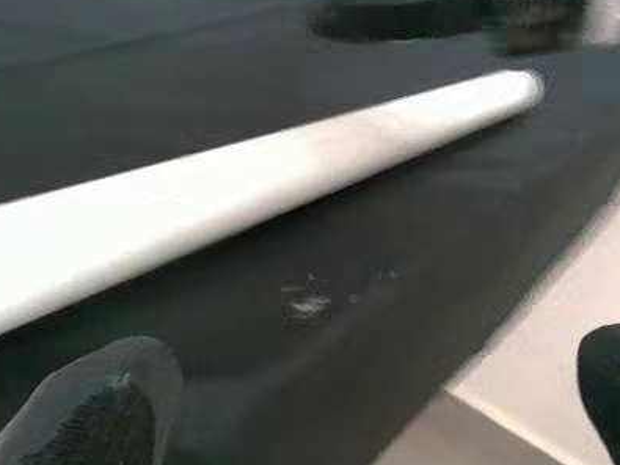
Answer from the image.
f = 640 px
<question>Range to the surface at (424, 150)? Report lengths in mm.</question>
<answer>342</answer>
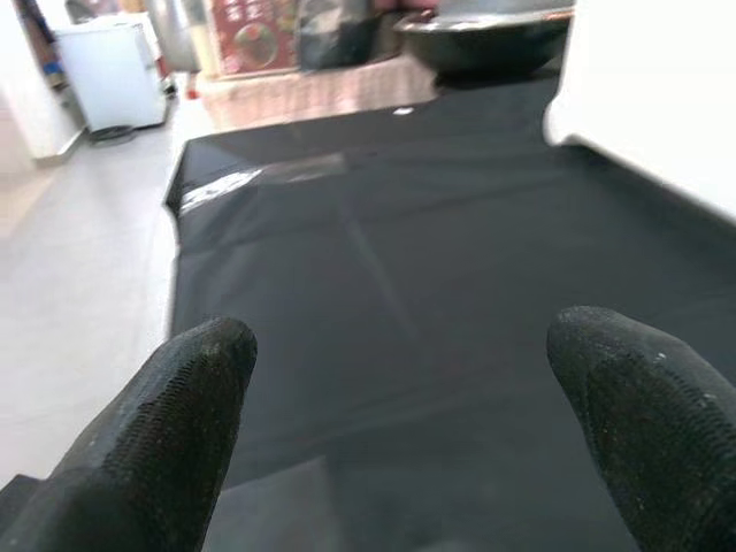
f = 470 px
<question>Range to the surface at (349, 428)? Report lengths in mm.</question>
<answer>223</answer>
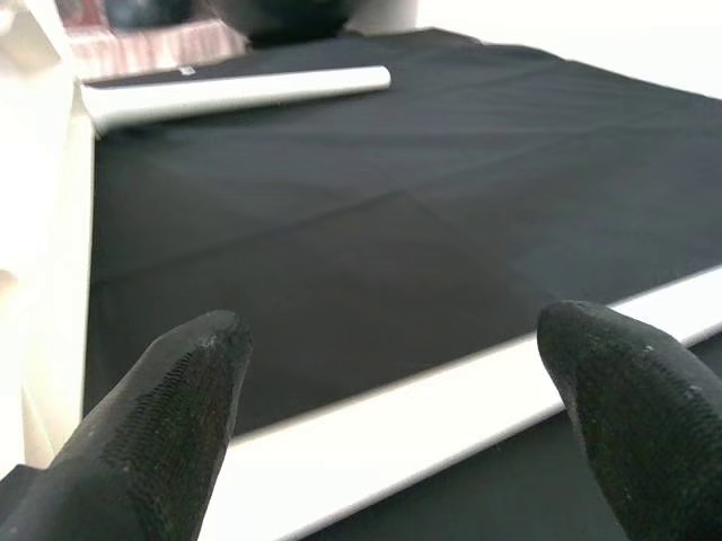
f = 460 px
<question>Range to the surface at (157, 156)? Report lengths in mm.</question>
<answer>465</answer>
